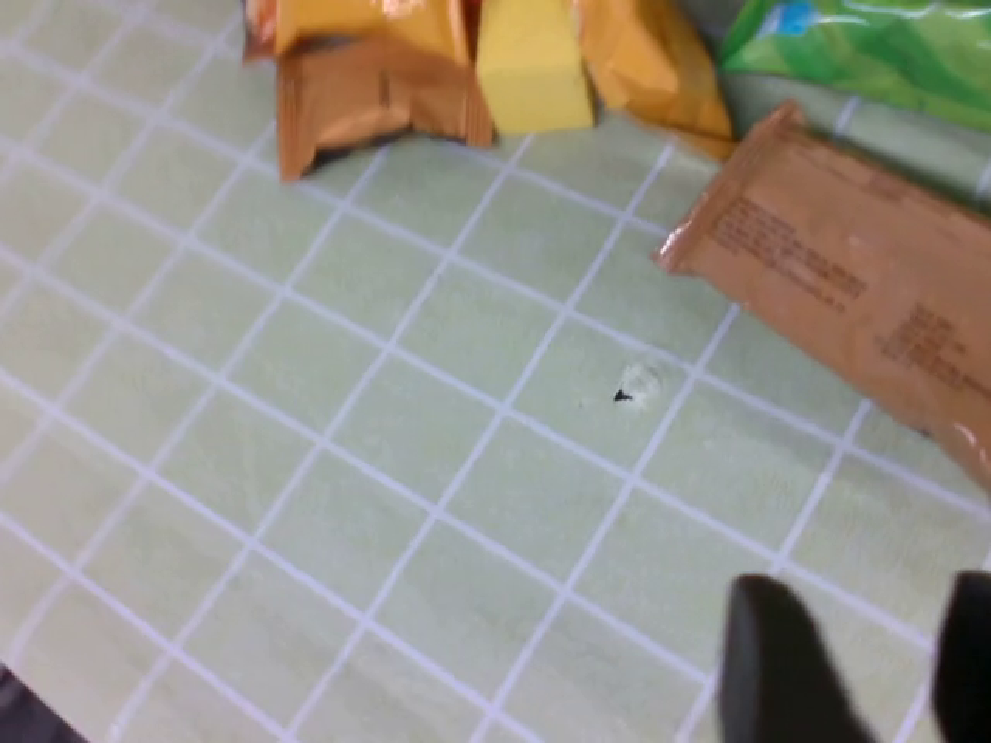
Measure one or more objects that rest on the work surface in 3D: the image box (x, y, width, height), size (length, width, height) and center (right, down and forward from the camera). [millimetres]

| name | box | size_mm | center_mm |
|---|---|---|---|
| brown snack bar | [277, 36, 217, 144] | [80, 46, 25] | [-43, -101, 347] |

